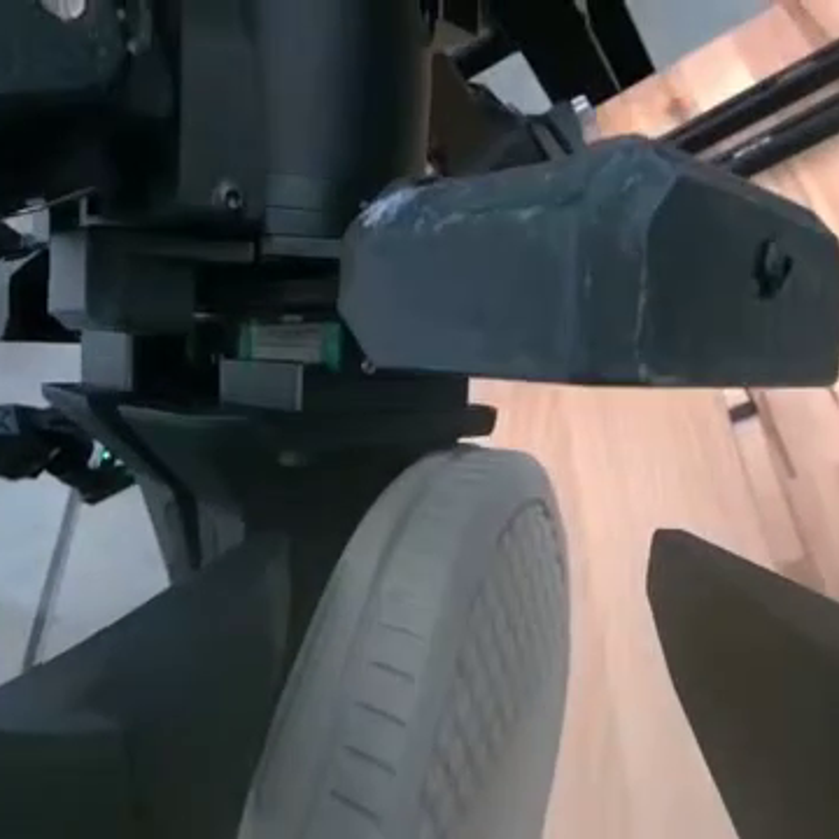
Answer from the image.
how far left-right is the grey slide relative to the hand
Measure in inches.
-> Left: 0.4 inches
